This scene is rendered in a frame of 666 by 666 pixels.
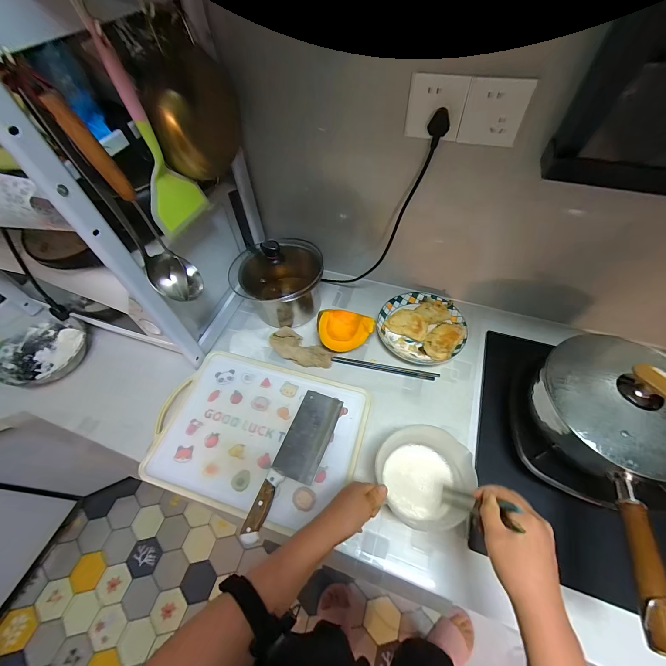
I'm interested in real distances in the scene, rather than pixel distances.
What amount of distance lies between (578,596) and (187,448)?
118.2 centimetres

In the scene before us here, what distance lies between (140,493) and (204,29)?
145.3cm

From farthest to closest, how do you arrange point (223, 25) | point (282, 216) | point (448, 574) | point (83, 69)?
1. point (282, 216)
2. point (223, 25)
3. point (448, 574)
4. point (83, 69)

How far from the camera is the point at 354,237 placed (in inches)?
35.70

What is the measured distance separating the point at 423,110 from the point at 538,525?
579 millimetres

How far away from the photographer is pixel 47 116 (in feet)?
1.043

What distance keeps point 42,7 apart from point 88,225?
8.11 inches

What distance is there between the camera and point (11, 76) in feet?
0.947

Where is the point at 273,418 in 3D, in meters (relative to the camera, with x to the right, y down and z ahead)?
(-0.119, 0.172, 0.615)

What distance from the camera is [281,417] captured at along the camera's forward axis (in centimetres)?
61.2

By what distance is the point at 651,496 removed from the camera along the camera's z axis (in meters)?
0.498

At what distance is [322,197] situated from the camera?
0.895 metres

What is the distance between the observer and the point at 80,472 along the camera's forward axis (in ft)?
3.566

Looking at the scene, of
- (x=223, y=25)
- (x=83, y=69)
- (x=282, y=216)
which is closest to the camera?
(x=83, y=69)

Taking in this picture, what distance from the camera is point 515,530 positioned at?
31.7cm

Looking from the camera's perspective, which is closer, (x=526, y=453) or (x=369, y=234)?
(x=526, y=453)

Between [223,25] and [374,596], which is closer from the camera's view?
[223,25]

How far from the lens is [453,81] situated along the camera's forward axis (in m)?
0.445

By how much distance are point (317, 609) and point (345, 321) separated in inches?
38.33

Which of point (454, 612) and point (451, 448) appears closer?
point (451, 448)

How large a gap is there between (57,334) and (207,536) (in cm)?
85.6

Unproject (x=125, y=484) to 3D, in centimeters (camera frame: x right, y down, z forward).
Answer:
(-80.8, 58.9, 119.1)

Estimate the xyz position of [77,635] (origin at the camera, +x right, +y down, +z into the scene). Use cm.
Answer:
(-81.7, 96.7, 98.0)
